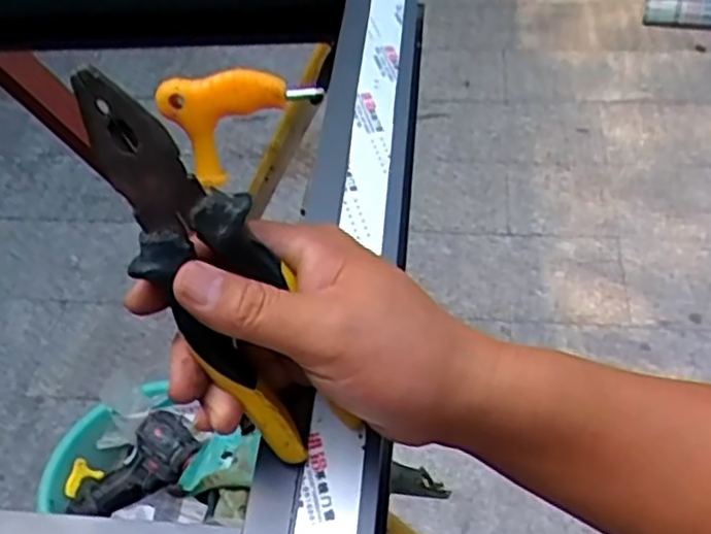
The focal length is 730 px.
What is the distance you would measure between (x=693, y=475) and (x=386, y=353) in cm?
16.5

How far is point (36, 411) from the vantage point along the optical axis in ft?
6.112

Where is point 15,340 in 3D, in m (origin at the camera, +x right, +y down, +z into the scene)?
(-0.943, 0.205, 2.031)

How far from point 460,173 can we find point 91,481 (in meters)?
2.011

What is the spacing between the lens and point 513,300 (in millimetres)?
2131

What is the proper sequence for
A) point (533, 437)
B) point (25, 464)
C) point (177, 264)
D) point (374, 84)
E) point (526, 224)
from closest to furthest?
point (177, 264), point (533, 437), point (374, 84), point (25, 464), point (526, 224)

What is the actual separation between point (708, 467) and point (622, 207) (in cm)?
253.0

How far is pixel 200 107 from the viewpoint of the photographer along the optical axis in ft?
1.014

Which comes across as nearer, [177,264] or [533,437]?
[177,264]

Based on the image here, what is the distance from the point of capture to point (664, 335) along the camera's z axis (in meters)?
2.002

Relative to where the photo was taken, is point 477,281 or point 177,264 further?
point 477,281

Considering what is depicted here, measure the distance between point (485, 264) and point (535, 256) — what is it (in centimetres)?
16.5

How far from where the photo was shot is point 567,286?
2.130m

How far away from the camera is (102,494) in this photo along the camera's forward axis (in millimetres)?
1054

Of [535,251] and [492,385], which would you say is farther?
[535,251]

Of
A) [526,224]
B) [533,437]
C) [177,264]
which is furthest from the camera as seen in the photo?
[526,224]

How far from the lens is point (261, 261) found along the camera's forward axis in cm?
31.9

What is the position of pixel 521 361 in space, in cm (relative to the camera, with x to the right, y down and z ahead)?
(7.8, 4.4, 34.4)

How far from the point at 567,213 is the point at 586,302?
56.2 centimetres

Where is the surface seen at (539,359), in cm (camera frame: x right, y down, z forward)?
(8.8, 4.4, 35.0)

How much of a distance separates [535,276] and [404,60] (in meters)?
1.675

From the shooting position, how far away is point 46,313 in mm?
2080

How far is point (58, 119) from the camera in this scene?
1166mm
